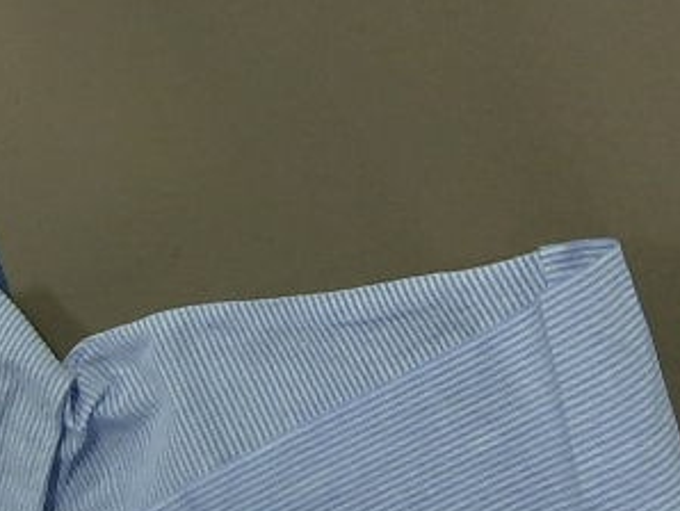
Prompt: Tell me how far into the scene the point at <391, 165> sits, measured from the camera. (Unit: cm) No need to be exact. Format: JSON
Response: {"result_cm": 35}

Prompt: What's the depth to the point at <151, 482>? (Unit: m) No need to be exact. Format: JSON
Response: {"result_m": 0.38}

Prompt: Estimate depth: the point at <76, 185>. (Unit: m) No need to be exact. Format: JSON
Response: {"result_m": 0.38}

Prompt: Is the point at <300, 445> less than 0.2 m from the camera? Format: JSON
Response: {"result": false}

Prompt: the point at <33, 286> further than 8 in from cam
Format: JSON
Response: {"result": true}

